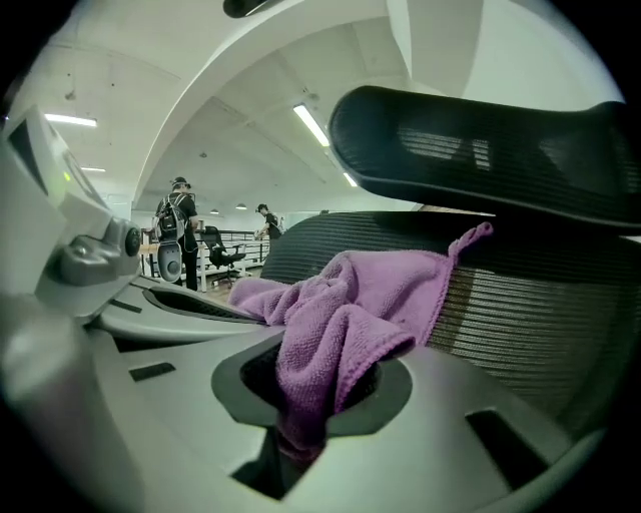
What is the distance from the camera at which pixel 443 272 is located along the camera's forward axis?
9.1 cm

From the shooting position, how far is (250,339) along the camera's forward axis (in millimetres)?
73

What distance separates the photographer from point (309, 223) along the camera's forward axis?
0.515ft

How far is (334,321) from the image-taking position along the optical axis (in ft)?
0.251

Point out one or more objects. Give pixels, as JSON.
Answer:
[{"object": "mesh", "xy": [521, 321]}, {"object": "headrest", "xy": [481, 150]}, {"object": "cloth", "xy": [352, 302]}]

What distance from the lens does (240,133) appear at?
2.564 meters

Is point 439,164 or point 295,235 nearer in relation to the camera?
point 439,164

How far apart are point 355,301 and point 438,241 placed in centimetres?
7.9

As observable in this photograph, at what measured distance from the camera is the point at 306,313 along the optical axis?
0.086 meters

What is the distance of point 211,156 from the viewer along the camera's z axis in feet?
9.907

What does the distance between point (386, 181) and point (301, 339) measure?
107mm

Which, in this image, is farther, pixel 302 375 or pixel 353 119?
pixel 353 119

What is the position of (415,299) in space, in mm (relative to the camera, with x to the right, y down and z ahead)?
(69, 34, 94)

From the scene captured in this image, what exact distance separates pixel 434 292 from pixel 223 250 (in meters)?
3.111

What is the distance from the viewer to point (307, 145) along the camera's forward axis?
330.1 cm

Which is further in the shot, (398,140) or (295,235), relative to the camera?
(295,235)

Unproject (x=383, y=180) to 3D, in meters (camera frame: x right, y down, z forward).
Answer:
(0.042, -0.046, 0.088)

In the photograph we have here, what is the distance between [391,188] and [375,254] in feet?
0.163
